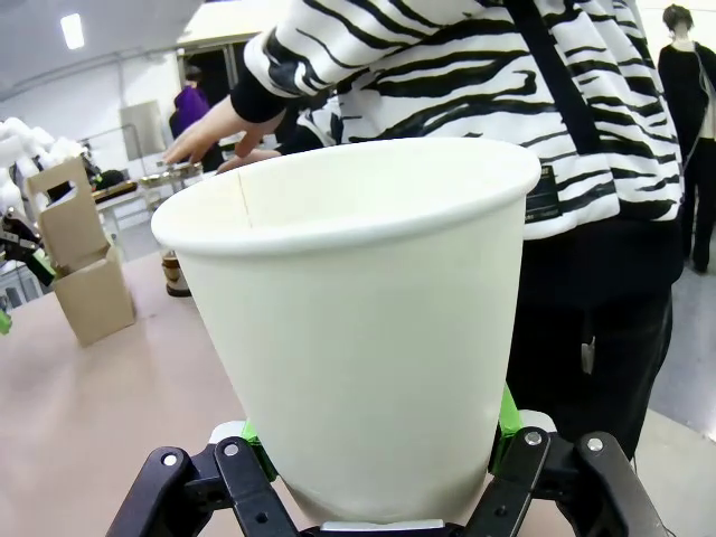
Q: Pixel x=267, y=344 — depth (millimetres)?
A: I'd say 71 mm.
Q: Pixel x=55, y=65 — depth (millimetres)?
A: I'd say 3774 mm.
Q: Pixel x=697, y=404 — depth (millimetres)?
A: I'd say 1089 mm.
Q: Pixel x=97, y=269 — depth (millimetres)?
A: I'd say 421 mm.
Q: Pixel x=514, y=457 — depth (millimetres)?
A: I'd say 88 mm.
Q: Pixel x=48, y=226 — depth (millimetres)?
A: I'd say 438 mm.
